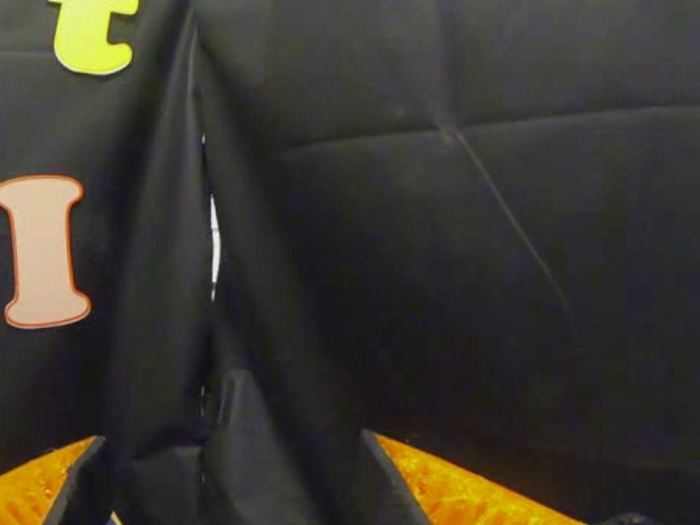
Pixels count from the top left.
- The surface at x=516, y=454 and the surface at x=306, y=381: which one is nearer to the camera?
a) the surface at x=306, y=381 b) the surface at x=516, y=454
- b
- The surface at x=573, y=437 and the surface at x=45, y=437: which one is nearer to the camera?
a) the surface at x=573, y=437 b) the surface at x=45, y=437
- a
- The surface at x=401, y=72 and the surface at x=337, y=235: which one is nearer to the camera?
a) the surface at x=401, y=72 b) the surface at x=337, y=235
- a
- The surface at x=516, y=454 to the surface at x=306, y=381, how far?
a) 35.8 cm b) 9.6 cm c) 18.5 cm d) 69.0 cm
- a
